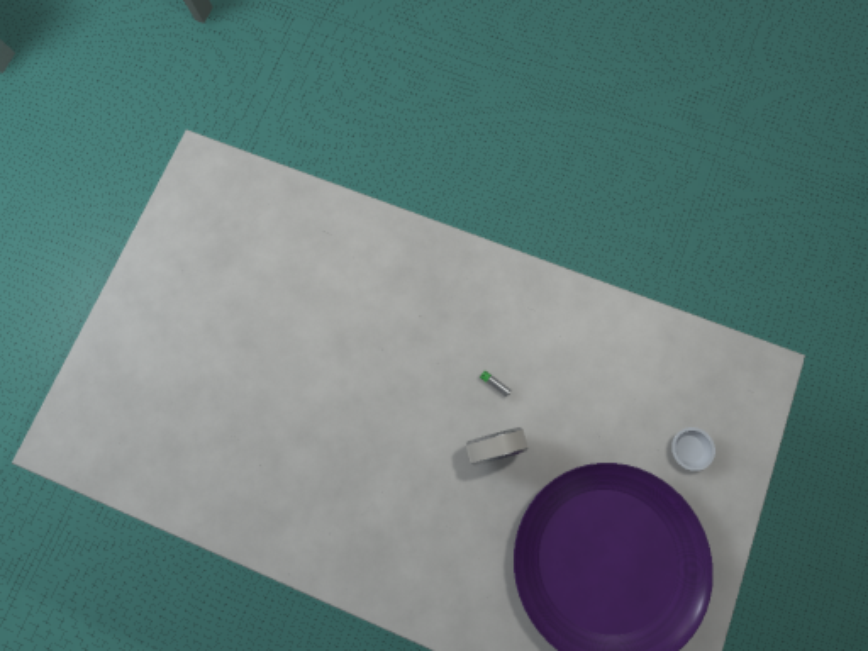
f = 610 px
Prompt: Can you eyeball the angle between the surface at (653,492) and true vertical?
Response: 57 deg

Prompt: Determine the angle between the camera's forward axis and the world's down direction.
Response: 12 deg

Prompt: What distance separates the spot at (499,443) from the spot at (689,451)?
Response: 295 millimetres

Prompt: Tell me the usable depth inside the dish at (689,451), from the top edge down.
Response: 13 millimetres

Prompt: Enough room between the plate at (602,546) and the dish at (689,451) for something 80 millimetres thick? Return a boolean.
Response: false

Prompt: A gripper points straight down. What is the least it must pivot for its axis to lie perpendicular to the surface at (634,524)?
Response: 0 deg

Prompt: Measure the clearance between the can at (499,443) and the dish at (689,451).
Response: 211 millimetres

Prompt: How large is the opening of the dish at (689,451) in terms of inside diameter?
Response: 53 millimetres

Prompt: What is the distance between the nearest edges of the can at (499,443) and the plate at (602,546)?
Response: 55 millimetres

